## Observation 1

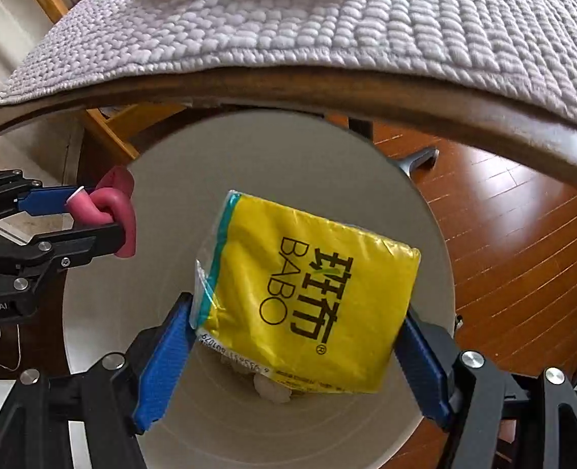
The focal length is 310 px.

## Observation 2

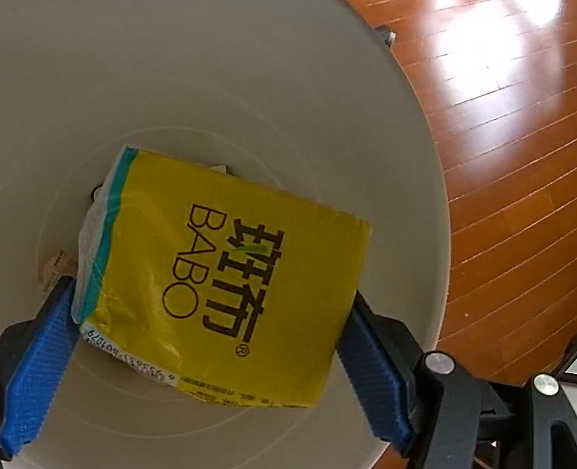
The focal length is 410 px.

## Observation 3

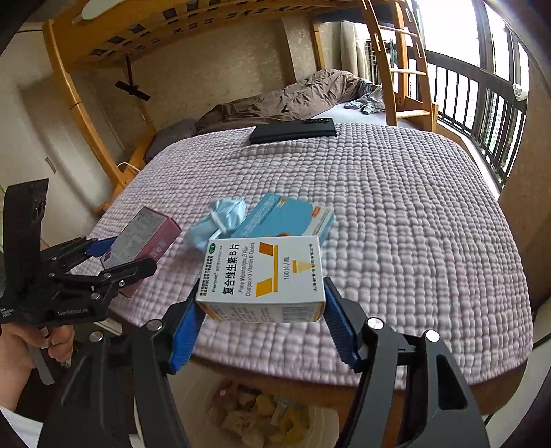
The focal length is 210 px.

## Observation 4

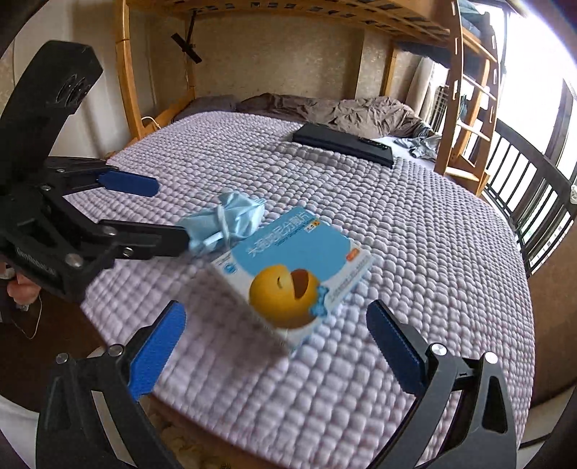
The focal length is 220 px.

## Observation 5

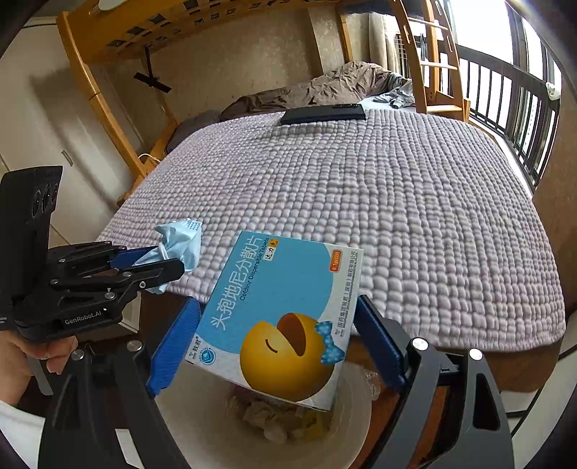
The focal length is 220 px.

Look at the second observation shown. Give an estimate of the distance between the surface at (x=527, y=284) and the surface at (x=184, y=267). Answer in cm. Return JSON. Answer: {"value_cm": 107.0}
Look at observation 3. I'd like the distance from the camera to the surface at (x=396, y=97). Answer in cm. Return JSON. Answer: {"value_cm": 114.2}
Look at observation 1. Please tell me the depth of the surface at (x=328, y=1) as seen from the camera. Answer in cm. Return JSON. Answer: {"value_cm": 13.6}
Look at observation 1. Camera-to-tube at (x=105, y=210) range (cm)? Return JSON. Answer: {"value_cm": 14.6}
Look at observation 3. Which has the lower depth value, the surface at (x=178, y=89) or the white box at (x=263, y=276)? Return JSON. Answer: {"value": "white box at (x=263, y=276)"}
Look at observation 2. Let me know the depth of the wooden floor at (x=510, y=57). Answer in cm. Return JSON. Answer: {"value_cm": 102.4}
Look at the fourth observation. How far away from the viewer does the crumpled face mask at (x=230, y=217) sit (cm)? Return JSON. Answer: {"value_cm": 16.7}
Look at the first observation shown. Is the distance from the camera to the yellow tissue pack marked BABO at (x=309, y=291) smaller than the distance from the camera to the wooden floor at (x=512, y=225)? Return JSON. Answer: {"value": true}
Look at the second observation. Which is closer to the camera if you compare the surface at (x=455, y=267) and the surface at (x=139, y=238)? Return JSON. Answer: {"value": "surface at (x=139, y=238)"}
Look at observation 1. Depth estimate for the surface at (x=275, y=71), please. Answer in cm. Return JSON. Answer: {"value_cm": 12.5}
